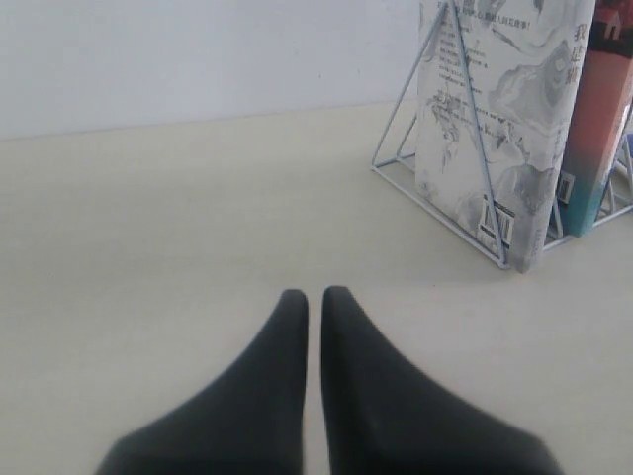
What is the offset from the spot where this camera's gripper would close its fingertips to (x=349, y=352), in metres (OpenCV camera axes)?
(0.004, -0.008, -0.035)

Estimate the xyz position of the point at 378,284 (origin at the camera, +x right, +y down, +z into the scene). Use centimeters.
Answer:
(4.3, 4.6, 32.6)

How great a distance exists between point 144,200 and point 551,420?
349 millimetres

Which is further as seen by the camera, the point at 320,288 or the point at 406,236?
the point at 406,236

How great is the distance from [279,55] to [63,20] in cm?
22.2

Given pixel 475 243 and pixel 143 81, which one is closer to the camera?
pixel 475 243

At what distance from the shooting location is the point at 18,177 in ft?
1.588

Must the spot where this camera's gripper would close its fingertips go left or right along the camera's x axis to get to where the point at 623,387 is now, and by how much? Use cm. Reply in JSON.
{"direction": "right", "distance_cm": 15.7}

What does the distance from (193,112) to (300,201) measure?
0.227m

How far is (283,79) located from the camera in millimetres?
565

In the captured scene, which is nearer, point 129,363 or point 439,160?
point 129,363

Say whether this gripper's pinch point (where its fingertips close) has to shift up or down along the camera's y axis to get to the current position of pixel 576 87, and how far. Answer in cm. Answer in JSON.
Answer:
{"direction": "up", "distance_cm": 10.0}

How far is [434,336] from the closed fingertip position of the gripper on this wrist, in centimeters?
18.4

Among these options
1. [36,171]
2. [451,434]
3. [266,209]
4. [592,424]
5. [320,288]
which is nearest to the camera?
[451,434]

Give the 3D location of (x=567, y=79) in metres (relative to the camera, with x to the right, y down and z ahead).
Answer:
(0.132, -0.071, 0.258)

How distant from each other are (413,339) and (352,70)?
1.232 feet

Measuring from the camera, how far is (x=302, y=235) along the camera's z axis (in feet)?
1.238

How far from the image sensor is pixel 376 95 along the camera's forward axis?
59.2 centimetres

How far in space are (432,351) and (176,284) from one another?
17.6 centimetres

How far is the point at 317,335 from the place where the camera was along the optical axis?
0.119 meters

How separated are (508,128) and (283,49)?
320 millimetres

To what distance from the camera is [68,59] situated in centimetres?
52.0

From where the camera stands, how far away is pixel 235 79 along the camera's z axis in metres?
0.557

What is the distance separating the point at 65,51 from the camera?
516 mm

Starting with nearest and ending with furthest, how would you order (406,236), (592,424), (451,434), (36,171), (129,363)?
(451,434) → (592,424) → (129,363) → (406,236) → (36,171)

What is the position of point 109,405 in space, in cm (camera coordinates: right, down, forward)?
(-10.9, 10.1, 26.1)

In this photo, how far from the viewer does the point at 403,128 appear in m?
0.526
